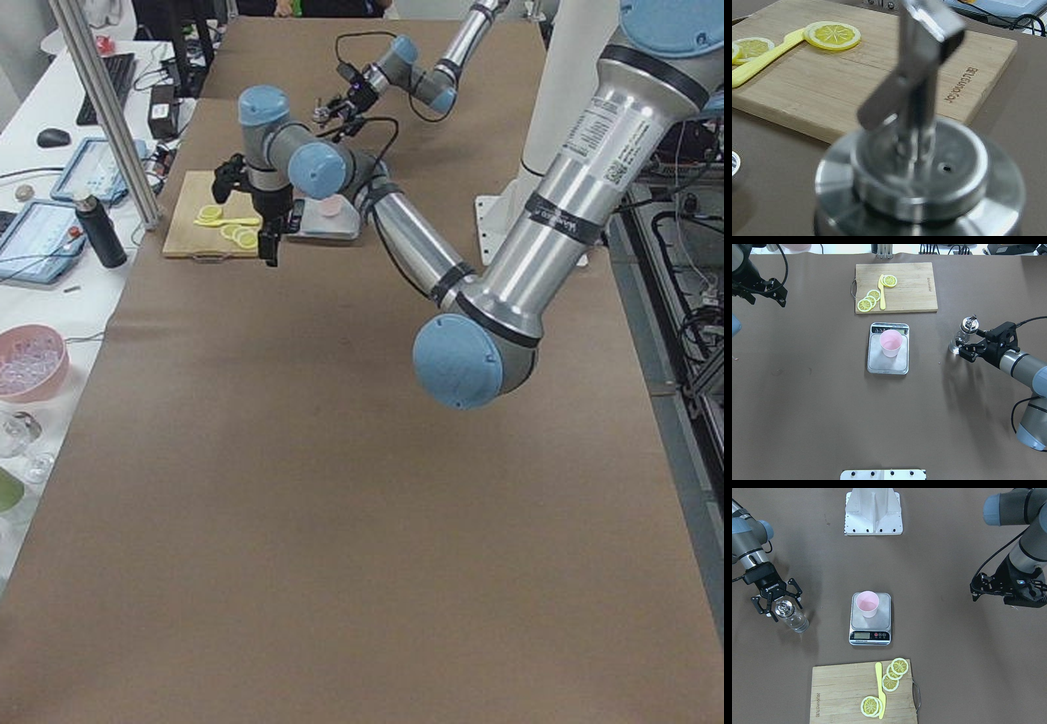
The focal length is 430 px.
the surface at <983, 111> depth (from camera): 40.5 cm
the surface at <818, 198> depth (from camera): 9.9 cm
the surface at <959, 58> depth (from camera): 45.4 cm
